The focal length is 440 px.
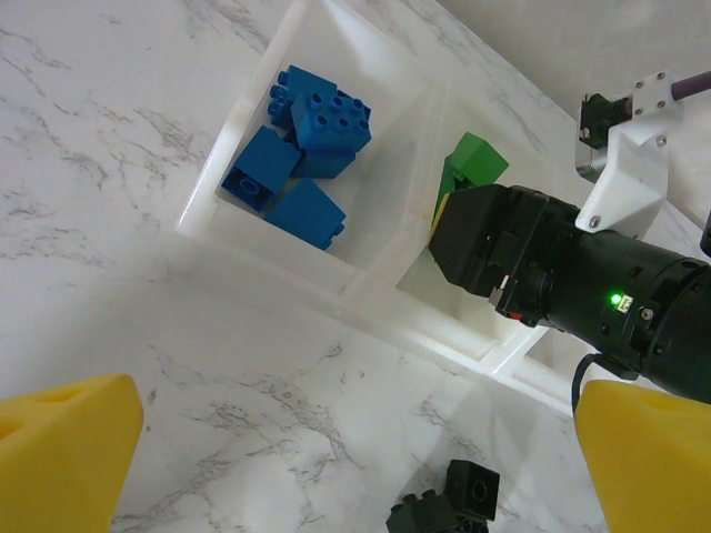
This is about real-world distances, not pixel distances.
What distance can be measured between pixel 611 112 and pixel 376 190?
0.153 meters

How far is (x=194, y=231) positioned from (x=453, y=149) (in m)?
0.214

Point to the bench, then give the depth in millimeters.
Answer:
(133, 300), 245 millimeters

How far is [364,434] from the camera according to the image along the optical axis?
0.961ft

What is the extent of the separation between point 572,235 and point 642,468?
0.162m

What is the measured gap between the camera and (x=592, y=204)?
0.210m

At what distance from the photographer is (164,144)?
281 millimetres

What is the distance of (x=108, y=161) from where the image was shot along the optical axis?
0.259m

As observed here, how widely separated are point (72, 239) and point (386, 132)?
0.235 metres

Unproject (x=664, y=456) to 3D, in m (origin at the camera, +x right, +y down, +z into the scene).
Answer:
(0.050, 0.031, 0.069)

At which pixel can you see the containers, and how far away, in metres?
(367,298), 0.276 metres

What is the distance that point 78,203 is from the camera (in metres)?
0.244

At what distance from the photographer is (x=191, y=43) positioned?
313 millimetres

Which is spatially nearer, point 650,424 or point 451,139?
point 650,424

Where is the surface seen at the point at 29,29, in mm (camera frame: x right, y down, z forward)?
(-194, -141, 258)

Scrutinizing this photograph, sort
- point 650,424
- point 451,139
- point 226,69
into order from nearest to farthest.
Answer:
point 650,424 → point 226,69 → point 451,139

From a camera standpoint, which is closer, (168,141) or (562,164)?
(168,141)

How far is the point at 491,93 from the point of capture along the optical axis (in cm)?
49.7

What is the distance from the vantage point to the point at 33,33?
25.9 centimetres
